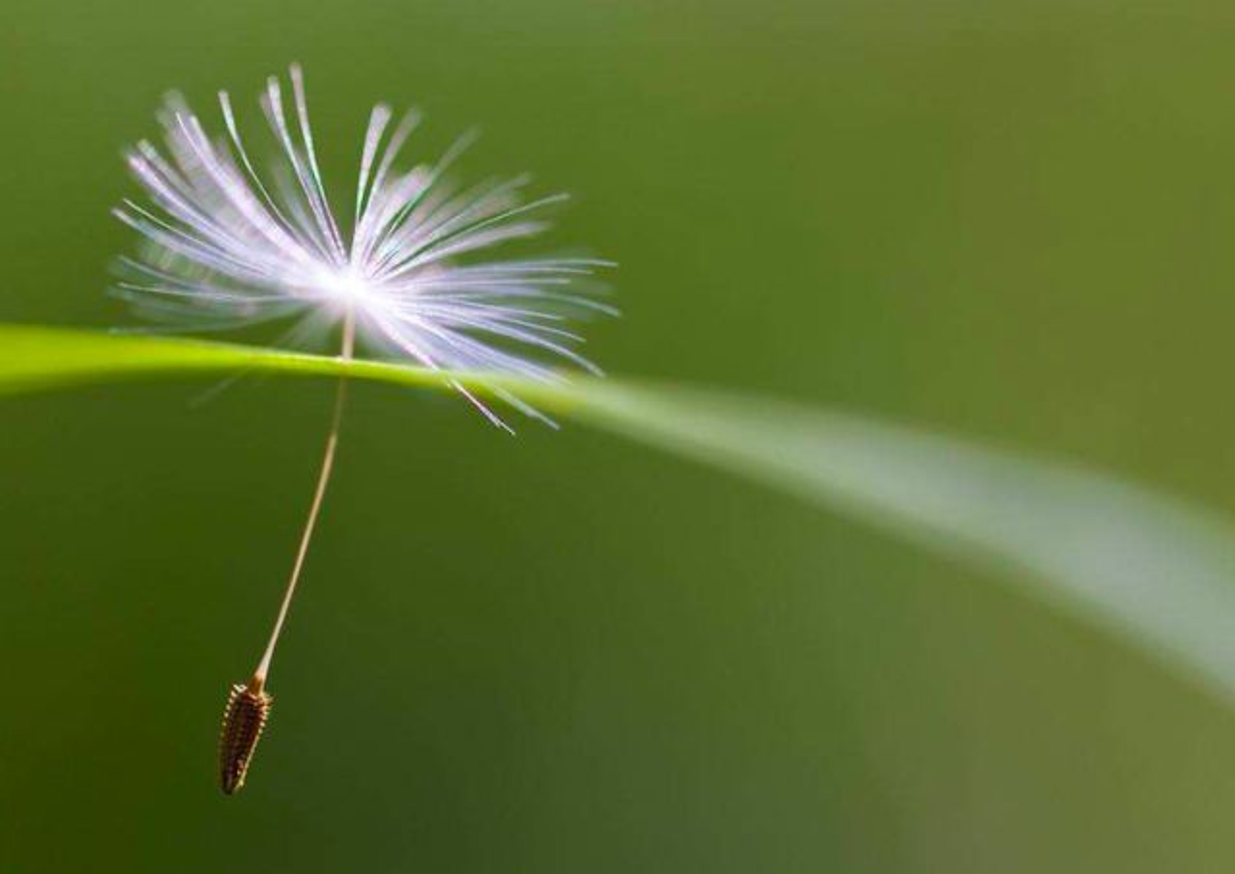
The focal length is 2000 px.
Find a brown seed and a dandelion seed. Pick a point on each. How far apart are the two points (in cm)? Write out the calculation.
Brown seed: at (242, 734), depth ≈ 5.8 cm
Dandelion seed: at (346, 280), depth ≈ 6.4 cm
Gap across the image ≈ 1.4 cm
Depth gap = 6.4 − 5.8 = 0.6 cm
Total distance = √(gap across the image² + depth gap²) = √(1.4² + 0.6²) = 1.5 cm
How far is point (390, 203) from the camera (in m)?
0.066
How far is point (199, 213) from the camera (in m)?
0.061
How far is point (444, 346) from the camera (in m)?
0.065
